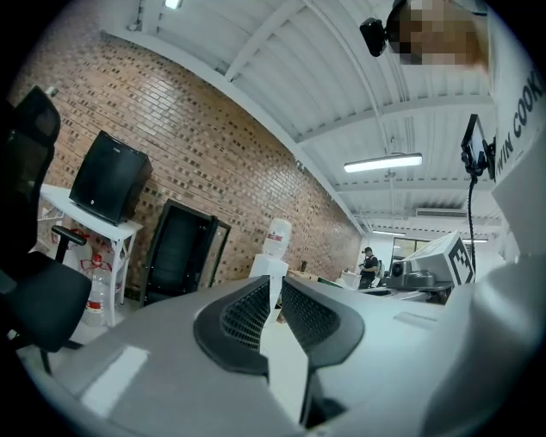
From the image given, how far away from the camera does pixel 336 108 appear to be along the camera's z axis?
4.236ft

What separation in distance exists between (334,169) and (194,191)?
260.2 cm

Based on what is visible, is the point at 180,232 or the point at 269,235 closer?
the point at 180,232

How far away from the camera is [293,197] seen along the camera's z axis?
1985 millimetres

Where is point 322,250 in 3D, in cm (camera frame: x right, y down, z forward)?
(107.4, 69.8, 267.9)

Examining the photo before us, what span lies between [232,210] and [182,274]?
817mm

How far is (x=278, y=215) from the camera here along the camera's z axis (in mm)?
1814

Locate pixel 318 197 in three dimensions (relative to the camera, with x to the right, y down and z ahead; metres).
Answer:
(0.883, -0.404, 2.436)

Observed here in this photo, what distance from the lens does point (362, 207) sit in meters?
3.513

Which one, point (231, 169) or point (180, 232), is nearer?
point (180, 232)

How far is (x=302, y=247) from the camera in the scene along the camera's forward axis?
221.8cm

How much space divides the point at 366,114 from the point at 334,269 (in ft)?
11.340

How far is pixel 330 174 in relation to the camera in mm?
2727

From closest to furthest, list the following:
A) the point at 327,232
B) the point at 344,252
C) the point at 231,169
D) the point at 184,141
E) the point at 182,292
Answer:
the point at 182,292 → the point at 184,141 → the point at 231,169 → the point at 327,232 → the point at 344,252

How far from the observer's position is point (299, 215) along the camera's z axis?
210.2 centimetres

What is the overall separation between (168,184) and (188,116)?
0.722 metres

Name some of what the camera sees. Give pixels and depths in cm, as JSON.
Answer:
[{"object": "fridge", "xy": [175, 252], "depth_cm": 98.4}]

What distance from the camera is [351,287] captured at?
3035mm
